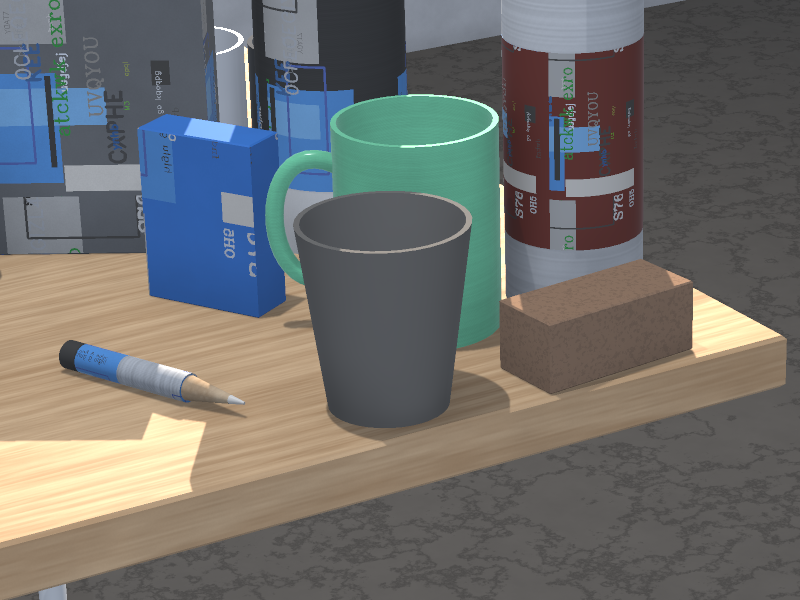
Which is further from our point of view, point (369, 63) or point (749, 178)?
point (749, 178)

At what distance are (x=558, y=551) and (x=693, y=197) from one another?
3.925 ft

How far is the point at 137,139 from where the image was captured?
4.930 ft

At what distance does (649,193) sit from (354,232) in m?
2.79

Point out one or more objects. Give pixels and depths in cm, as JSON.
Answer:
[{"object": "cup", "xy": [385, 301], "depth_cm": 125.8}]

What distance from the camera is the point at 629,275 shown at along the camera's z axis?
136.9 cm

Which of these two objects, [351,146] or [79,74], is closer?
[351,146]

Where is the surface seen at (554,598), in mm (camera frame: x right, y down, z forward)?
(170, 329, 2876)

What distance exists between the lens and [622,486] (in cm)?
312.8

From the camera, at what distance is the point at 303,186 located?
150.2cm

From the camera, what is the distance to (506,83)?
1394mm

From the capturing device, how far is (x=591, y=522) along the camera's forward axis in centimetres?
304.3

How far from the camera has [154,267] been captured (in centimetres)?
145.7

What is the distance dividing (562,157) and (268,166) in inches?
6.31

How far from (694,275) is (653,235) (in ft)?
0.56

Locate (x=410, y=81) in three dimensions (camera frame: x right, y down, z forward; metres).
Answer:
(0.019, -0.390, 4.656)

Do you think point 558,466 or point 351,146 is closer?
point 351,146

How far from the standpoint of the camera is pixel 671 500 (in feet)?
10.14
